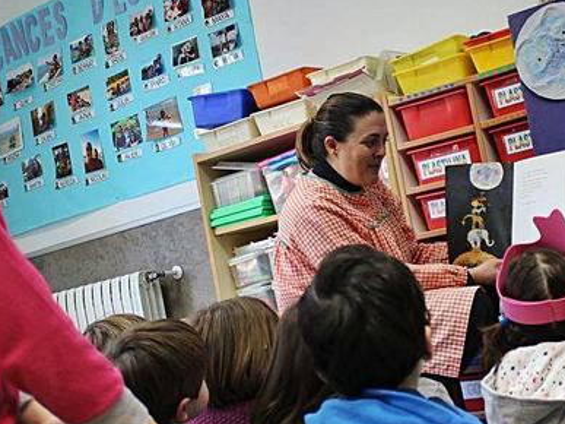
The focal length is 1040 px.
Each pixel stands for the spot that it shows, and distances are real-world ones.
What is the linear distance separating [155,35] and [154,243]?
39.9 inches

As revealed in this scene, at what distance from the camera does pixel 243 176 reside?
439 centimetres

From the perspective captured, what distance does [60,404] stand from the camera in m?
1.05

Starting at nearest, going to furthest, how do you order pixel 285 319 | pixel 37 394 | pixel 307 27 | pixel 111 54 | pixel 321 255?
pixel 37 394 < pixel 285 319 < pixel 321 255 < pixel 307 27 < pixel 111 54

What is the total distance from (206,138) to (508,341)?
279cm

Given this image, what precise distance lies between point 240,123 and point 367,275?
307 cm

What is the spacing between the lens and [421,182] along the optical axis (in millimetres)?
3847

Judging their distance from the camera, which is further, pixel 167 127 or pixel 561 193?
pixel 167 127

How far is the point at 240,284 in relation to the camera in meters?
4.48

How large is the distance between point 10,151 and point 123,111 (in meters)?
0.96

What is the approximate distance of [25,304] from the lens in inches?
41.2

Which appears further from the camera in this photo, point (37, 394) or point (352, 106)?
point (352, 106)

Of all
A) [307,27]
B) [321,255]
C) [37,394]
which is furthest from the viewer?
[307,27]

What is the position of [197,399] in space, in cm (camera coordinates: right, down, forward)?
(-14, 30, 166)

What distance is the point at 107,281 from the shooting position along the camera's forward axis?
5.30m

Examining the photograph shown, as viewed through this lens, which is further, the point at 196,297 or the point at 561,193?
the point at 196,297

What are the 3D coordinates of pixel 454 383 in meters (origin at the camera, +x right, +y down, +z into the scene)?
(0.44, 0.44, 2.64)

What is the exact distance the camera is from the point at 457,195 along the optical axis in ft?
10.2

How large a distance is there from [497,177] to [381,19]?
1.47 m

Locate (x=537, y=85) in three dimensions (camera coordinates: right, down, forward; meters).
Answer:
(0.81, -0.40, 3.28)

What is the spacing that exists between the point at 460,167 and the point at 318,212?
0.59 metres

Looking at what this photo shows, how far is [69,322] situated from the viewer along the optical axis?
107 cm

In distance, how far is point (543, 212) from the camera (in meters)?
2.89
